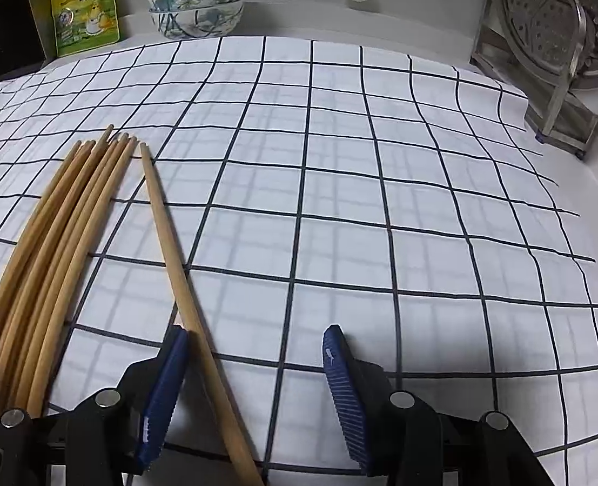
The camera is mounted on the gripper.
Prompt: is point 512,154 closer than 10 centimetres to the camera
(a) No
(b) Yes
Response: (a)

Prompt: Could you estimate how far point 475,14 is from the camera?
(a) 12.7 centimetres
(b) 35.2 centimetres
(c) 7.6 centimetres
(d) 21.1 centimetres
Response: (b)

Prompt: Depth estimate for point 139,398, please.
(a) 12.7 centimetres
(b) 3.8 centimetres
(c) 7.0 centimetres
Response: (c)

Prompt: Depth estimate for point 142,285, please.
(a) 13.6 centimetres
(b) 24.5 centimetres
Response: (a)

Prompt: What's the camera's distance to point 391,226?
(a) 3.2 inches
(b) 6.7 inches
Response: (b)

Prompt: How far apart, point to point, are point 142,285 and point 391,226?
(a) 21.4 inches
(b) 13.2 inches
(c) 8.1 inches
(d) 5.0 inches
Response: (d)

